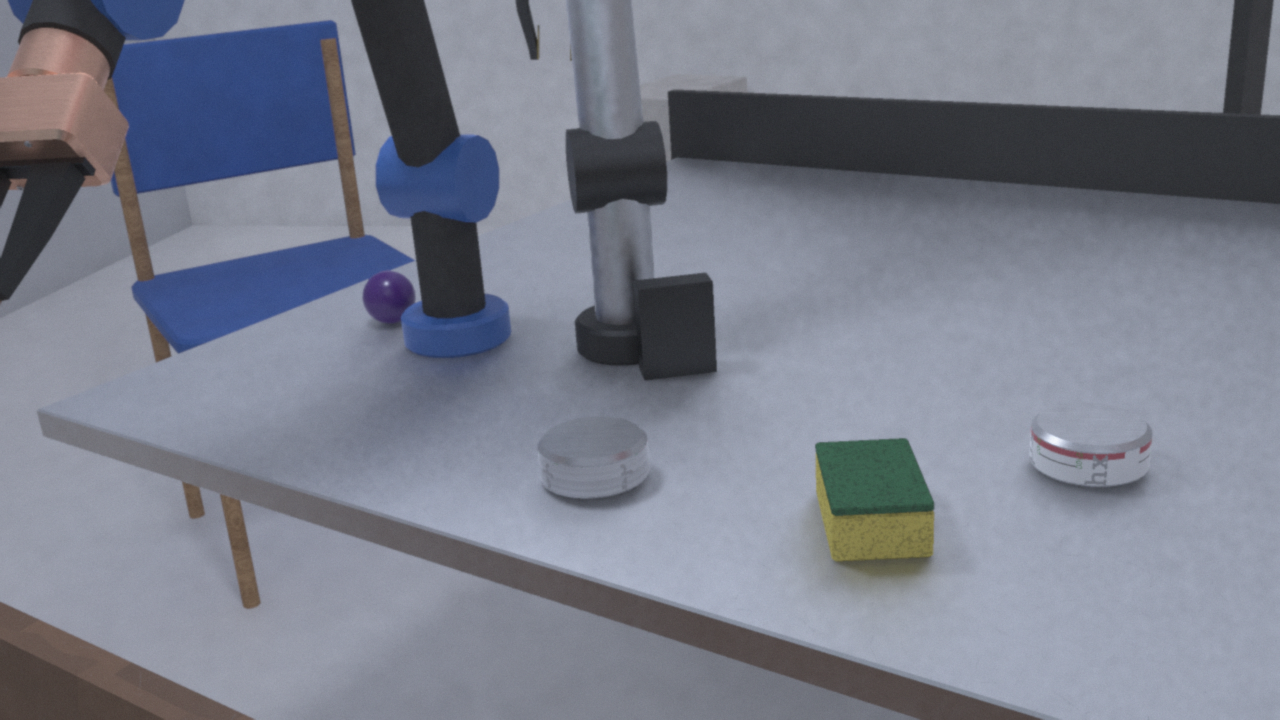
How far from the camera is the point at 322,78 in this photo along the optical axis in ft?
7.338

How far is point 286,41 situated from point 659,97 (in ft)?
4.431

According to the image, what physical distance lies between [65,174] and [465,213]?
1.455 ft

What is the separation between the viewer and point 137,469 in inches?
100.39

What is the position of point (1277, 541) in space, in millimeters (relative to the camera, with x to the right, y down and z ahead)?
(419, 119, 829)

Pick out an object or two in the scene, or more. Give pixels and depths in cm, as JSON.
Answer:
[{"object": "box", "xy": [675, 326], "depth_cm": 114.7}, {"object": "sponge", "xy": [874, 500], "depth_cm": 83.2}]

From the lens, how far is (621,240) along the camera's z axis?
1.175 m

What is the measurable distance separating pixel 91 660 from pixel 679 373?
651 mm

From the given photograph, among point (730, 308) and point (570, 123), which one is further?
point (570, 123)

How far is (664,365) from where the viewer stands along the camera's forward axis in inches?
45.63

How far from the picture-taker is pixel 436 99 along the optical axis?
1.169 m

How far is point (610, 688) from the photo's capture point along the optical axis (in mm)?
1762

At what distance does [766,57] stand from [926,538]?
3.101m

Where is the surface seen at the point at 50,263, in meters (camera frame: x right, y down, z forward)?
(-1.756, -0.287, 3.759)

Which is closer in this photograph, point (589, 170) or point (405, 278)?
point (589, 170)

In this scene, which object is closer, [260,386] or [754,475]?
[754,475]

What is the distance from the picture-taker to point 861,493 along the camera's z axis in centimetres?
84.2

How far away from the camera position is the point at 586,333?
1203mm
